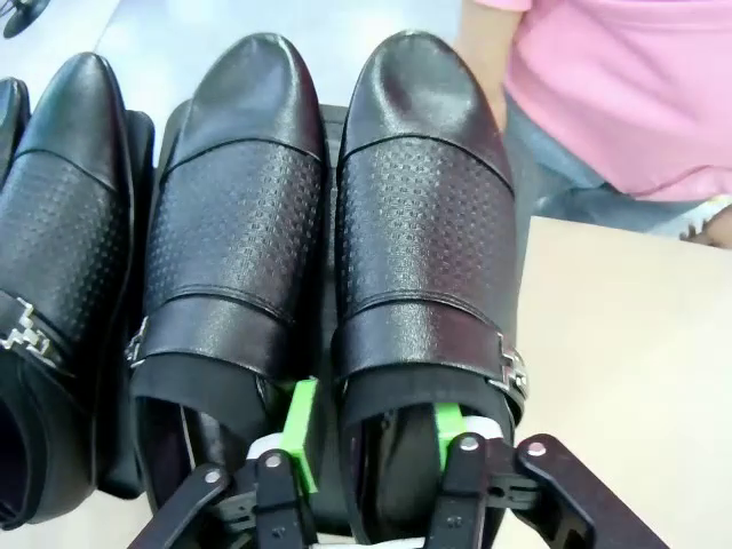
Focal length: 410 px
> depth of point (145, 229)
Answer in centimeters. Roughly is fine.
21 cm
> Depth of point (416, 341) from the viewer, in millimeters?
115 mm
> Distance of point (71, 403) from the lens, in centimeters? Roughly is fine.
16 cm
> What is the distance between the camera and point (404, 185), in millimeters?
150 mm
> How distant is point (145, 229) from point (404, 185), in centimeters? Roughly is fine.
15 cm
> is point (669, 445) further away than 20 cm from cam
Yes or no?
yes
